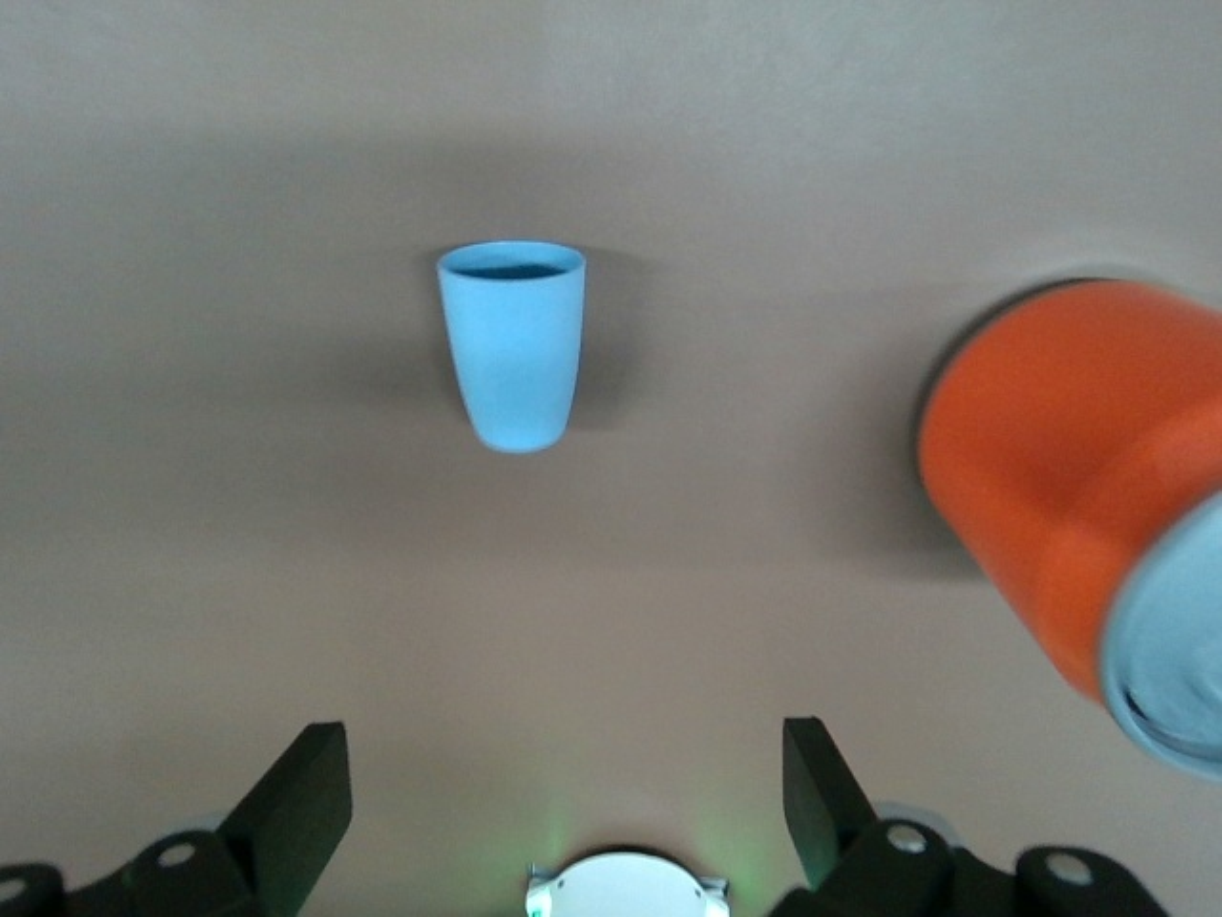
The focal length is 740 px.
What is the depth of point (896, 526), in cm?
50.1
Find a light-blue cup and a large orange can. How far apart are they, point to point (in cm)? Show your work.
Light-blue cup: pixel (510, 295), depth ≈ 37.3 cm
Large orange can: pixel (1072, 434), depth ≈ 32.7 cm
Offset in the image plane ≈ 26.7 cm
Depth offset = 37.3 − 32.7 = 4.6 cm
Total distance = √(offset in the image plane² + depth offset²) = √(26.7² + 4.6²) = 27.1 cm
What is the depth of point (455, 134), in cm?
40.0
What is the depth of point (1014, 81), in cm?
37.8
